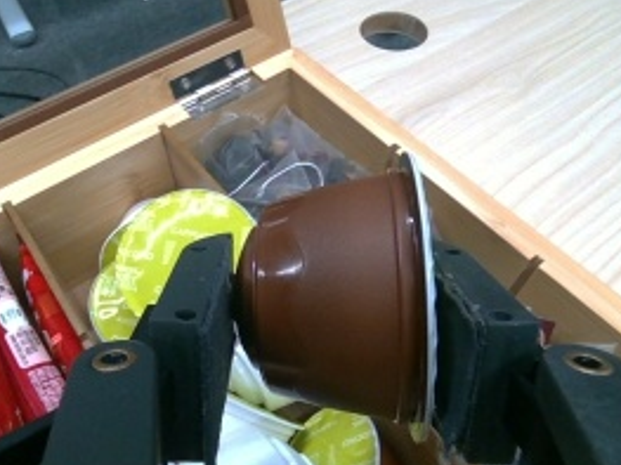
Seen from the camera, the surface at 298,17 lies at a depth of 15.8 inches.
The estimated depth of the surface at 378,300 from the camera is 3.3 inches.
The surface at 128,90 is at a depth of 8.5 inches.
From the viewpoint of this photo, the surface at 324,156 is 8.9 inches away.
